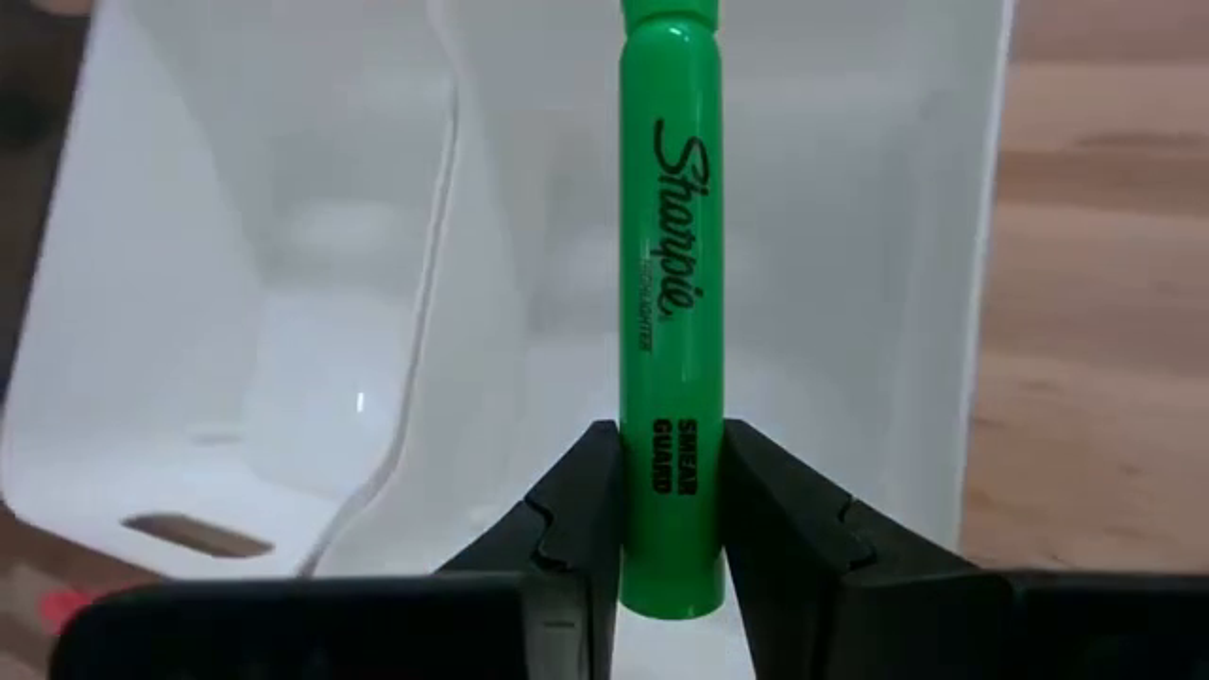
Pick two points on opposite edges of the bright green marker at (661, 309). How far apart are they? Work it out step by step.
Real size ~ 1.7 cm
Edges: (620, 309), (722, 309)
Size in pixels = 722 - 620 = 102 px
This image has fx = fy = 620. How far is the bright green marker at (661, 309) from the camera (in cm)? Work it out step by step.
Depth = focal length * real size / size in pixels = 620 * 1.7 / 102 = 10.3 cm
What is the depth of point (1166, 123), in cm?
16.5
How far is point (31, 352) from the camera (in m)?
0.198
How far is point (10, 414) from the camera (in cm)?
19.5
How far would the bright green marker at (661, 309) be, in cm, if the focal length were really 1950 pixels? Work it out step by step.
Depth = focal length * real size / size in pixels = 1950 * 1.7 / 102 = 32.5 cm
